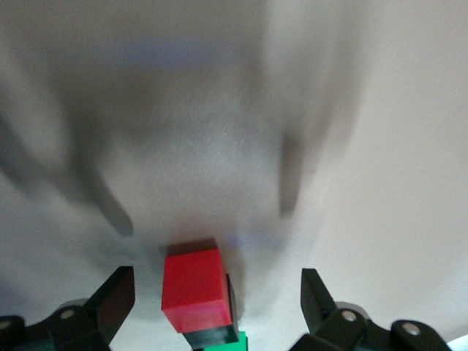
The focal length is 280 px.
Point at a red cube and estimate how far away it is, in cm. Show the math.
Location: (195, 295)
Endpoints: (187, 254), (200, 330)
Span in the image = √((200 − 187)² + (330 − 254)²) = 77 px
Actual span ≈ 4.6 cm
Distance from the camera = focal length × actual span / span in the image = 280 × 4.6 / 77 = 16.7 cm
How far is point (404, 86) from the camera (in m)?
0.116
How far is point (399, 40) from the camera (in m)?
0.103
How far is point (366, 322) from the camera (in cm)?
10.2
